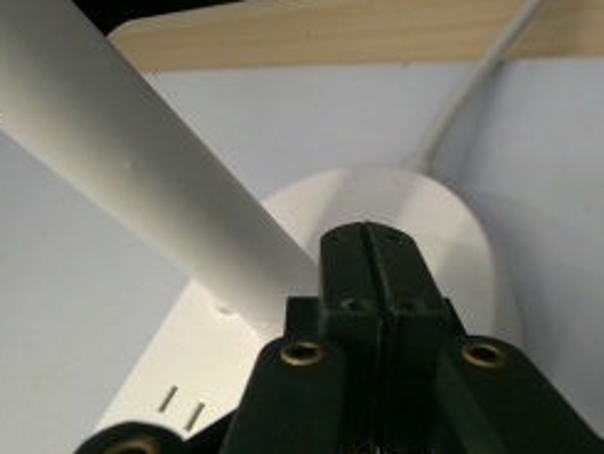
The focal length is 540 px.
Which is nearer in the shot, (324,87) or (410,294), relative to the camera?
(410,294)

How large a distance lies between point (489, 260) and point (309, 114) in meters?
0.138

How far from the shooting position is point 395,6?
0.291 meters

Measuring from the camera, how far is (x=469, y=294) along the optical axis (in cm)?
12.2

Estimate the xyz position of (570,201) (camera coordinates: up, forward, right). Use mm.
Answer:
(8, 155, 78)

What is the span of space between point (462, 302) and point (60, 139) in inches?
3.51

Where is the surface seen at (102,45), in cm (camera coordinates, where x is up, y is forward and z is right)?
(2.9, 8.6, -3.2)

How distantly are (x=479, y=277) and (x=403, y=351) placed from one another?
5.6 cm

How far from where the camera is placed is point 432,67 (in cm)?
22.0

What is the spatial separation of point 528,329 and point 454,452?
0.083 meters

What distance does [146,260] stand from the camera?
244 millimetres

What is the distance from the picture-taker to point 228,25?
0.386m

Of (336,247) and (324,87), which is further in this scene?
(324,87)

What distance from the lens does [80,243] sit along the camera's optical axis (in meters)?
0.285

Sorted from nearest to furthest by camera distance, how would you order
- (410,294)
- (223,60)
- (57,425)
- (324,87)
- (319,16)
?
(410,294) → (57,425) → (324,87) → (319,16) → (223,60)

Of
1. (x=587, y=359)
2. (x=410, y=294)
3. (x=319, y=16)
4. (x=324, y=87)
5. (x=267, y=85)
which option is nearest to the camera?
(x=410, y=294)

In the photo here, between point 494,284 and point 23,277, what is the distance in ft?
0.863

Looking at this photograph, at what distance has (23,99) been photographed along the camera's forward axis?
0.080m

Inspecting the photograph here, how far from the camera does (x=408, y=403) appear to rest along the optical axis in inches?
3.03

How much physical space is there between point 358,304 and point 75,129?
5.2cm

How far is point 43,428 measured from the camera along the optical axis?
0.712 feet

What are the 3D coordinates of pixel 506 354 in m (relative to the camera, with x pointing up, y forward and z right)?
(-0.017, 0.069, 0.027)
